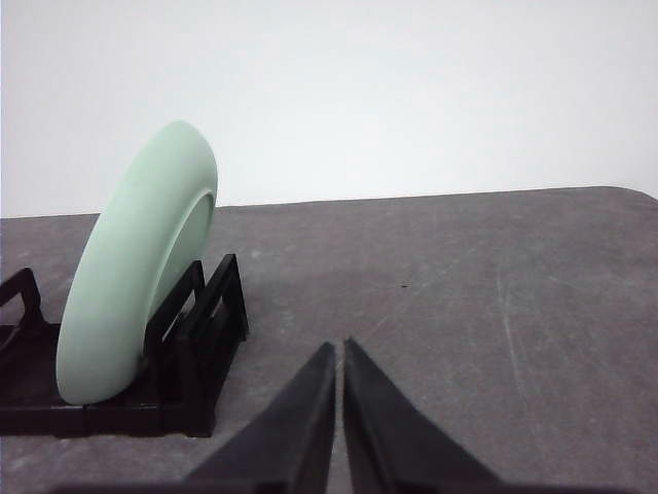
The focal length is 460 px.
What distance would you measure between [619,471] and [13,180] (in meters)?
0.85

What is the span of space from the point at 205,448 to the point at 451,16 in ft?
2.00

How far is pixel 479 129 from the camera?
70.1 centimetres

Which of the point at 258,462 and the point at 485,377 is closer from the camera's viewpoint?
the point at 258,462

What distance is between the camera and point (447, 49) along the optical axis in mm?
657

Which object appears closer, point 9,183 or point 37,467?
point 37,467

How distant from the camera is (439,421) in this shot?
0.31 metres

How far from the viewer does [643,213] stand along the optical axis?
2.024 feet

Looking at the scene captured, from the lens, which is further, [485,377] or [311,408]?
[485,377]

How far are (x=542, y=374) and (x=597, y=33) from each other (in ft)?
1.76

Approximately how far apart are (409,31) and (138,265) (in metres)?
0.55

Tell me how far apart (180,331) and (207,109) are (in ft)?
1.60

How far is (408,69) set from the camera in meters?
0.67

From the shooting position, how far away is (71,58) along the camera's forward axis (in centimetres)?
65.9

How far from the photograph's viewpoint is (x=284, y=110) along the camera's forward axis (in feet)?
2.26

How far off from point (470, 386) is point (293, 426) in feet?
0.93

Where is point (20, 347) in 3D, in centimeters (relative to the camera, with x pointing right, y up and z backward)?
(-26.4, -8.5, -38.8)

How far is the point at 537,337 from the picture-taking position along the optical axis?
38.5cm

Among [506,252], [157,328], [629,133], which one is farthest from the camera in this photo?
[629,133]

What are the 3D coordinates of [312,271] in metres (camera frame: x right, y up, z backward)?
(-0.029, -0.028, -0.517)

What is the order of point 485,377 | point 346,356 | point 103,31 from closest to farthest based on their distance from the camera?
point 346,356 < point 485,377 < point 103,31

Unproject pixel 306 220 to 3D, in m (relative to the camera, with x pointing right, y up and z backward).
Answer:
(-0.044, 0.036, -0.662)

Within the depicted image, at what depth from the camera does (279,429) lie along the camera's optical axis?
0.08 metres
